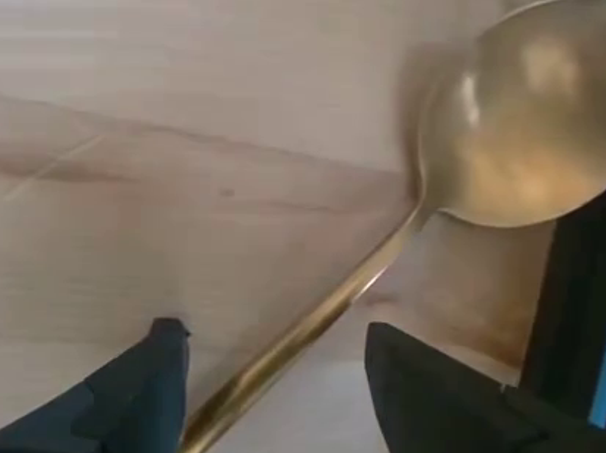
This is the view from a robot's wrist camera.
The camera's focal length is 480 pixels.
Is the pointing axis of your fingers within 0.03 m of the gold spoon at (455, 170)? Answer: no
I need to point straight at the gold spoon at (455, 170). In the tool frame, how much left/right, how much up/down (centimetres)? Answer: 3.8 cm right, 3.7 cm up.
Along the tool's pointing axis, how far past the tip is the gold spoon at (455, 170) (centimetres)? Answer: About 0.8 cm.
